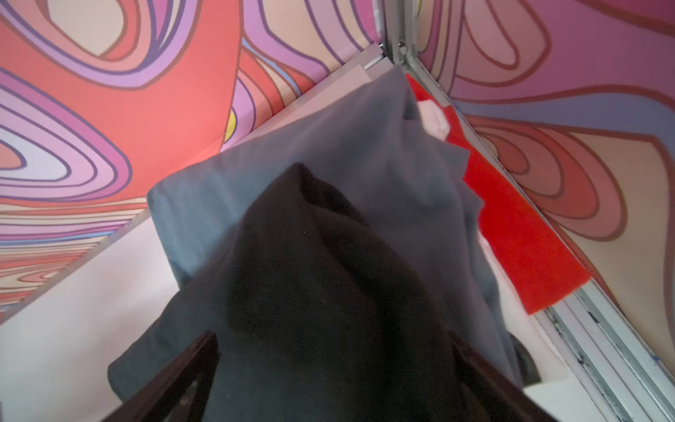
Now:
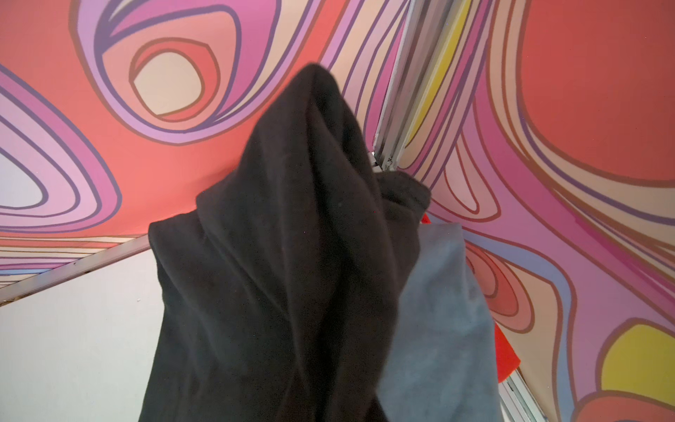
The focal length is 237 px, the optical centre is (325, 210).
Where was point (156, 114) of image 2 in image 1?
[97, 54]
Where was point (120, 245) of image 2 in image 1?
hidden
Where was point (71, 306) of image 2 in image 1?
[127, 257]
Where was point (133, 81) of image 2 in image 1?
[50, 18]
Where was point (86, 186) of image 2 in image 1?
[93, 153]
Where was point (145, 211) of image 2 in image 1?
[160, 168]
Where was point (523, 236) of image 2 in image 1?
[593, 69]
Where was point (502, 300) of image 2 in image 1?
[571, 198]
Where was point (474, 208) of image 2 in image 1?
[511, 60]
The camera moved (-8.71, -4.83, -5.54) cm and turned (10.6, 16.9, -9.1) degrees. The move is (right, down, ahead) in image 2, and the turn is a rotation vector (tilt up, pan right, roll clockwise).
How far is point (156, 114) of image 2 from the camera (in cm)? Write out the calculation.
Same point in image 1: (97, 54)
Lens distortion: small, but non-square pixels can throw off triangulation
Estimated depth ≈ 23.7 cm
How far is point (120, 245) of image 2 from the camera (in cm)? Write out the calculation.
Same point in image 1: hidden, so can't triangulate
Estimated depth ≈ 35.6 cm
